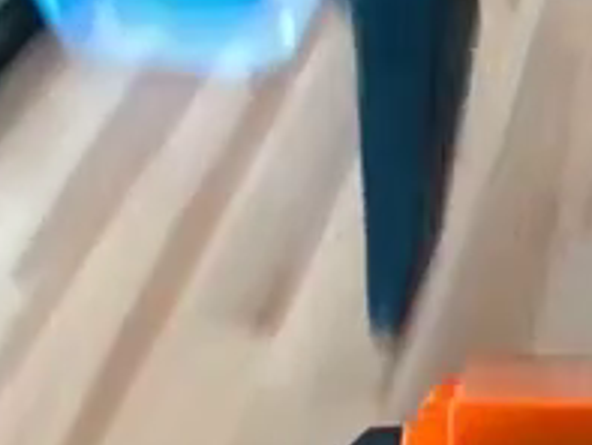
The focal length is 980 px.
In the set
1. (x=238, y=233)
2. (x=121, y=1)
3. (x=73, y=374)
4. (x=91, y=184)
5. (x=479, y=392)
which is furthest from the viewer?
(x=121, y=1)

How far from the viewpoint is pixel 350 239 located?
0.386m

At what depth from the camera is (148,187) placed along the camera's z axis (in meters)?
0.425

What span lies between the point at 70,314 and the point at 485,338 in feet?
0.506

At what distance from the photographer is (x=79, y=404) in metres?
0.343

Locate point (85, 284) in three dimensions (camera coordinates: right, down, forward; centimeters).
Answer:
(-7.9, 2.4, 38.6)

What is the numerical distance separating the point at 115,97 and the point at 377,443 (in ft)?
1.293

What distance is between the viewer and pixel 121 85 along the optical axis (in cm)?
48.2

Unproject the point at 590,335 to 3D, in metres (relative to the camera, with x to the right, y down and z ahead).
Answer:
(0.104, 0.040, 0.332)

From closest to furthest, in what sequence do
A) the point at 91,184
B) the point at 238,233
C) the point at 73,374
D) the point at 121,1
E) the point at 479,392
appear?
the point at 479,392
the point at 73,374
the point at 238,233
the point at 91,184
the point at 121,1

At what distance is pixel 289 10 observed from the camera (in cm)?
47.8

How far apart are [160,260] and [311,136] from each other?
91 millimetres

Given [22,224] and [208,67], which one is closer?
[22,224]

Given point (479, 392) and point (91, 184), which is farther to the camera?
point (91, 184)

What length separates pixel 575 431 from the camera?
0.081m

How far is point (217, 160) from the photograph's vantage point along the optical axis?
432 millimetres

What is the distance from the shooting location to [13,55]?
1.653 feet

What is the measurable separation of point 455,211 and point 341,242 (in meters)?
0.048

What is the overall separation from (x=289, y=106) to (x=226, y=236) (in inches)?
3.40

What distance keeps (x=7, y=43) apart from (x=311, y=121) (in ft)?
0.528

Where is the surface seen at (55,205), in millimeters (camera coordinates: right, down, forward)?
(-98, -6, 422)

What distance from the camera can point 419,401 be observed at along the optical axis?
32.4 centimetres

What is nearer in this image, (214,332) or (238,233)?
(214,332)
